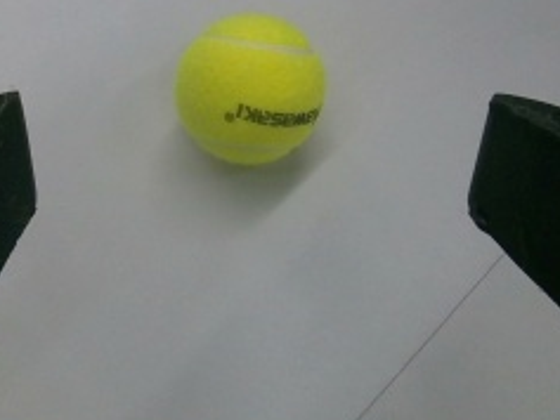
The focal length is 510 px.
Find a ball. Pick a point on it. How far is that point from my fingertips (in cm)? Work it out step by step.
Where the fingertips would meet: at (242, 140), depth ≈ 10.8 cm
Ball: at (251, 88), depth ≈ 20.1 cm
Forward = object depth - fingertip depth = 20.1 - 10.8 = 9.3 cm
Right of the fingertips ≈ 0.8 cm
Down from the fingertips ≈ -2.5 cm
Total distance = √(forward² + right² + down²) = √(9.3² + 0.8² + (-2.5)²) = 9.7 cm
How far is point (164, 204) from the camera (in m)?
0.238
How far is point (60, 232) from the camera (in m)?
0.230
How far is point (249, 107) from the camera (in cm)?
20.2
